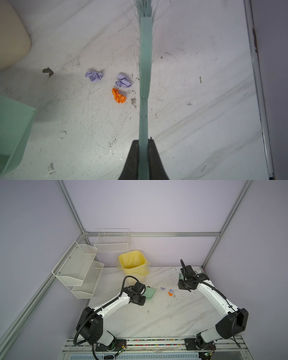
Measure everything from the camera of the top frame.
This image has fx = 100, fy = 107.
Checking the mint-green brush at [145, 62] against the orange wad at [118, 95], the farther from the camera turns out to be the orange wad.
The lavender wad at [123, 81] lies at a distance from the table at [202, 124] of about 25 cm.
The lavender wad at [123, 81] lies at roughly 29 cm from the camera.
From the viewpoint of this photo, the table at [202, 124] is 28 cm away.
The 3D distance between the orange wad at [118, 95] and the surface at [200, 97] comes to 23 cm.
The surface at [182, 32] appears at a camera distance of 29 cm.
